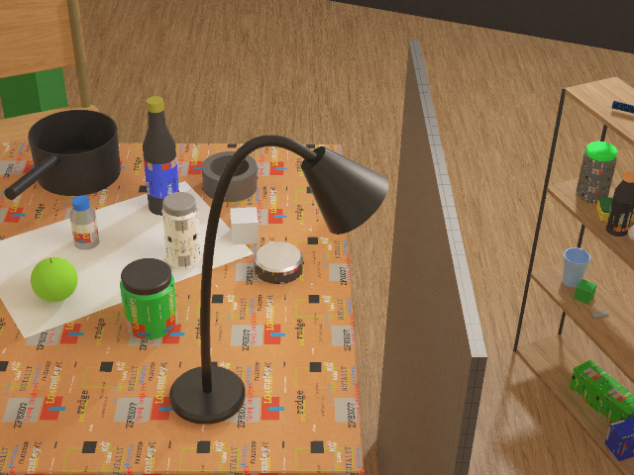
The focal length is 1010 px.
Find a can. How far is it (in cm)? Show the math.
Position in the image: (278, 263)
Edges: (255, 263), (302, 263)
Size in pixels = 302 − 255 = 47 px
Physical size ≈ 8.2 cm
Depth = focal length × physical size ÷ size in pixels = 1010 × 8.2 ÷ 47 = 176.2 cm
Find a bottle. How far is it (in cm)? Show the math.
Position in the image: (158, 157)
Edges: (144, 156), (175, 154)
Size in pixels = √((175 − 144)² + (156 − 154)²) = 31 px
Physical size ≈ 5.7 cm
Depth = focal length × physical size ÷ size in pixels = 1010 × 5.7 ÷ 31 = 185.7 cm
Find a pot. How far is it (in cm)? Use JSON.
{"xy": [76, 167], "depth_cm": 191.6}
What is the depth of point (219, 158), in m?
1.988
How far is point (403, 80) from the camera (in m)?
4.282
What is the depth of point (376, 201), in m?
1.269
